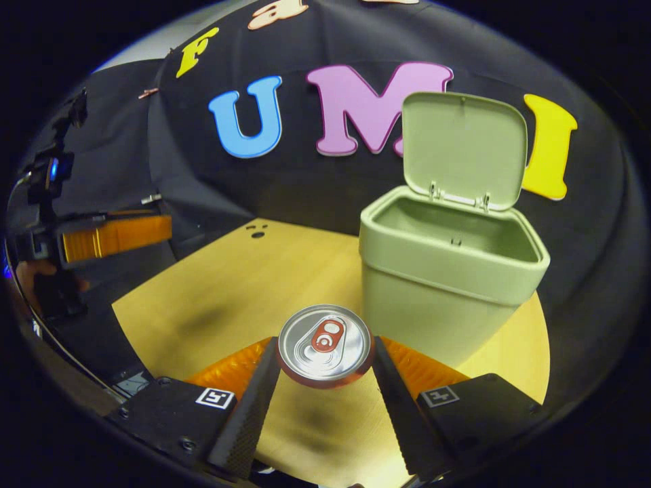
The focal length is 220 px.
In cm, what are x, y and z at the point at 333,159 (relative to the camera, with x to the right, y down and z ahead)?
(2.4, -26.7, 56.5)

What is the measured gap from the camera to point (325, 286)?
52.1 cm

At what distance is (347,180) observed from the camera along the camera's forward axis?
1.953ft

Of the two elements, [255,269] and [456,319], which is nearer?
[456,319]

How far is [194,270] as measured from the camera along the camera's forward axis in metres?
0.596

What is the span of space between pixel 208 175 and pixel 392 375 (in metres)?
1.020

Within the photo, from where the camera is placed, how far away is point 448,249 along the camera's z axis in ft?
0.562

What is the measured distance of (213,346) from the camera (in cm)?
35.5

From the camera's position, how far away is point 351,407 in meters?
0.247

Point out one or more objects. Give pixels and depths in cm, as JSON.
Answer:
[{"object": "desk", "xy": [215, 297], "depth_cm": 48.6}, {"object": "bin", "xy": [445, 271], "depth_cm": 18.1}, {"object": "pop can", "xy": [325, 345], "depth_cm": 11.3}]

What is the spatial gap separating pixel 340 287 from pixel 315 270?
0.311 ft

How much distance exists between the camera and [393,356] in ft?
0.364

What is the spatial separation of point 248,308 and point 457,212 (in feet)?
1.575

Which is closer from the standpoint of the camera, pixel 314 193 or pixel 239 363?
pixel 239 363

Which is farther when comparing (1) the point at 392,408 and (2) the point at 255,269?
(2) the point at 255,269

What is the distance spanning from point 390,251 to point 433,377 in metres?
0.147

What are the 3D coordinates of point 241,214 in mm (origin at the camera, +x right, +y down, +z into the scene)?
(-380, -154, 932)

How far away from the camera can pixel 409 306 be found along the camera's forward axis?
230mm
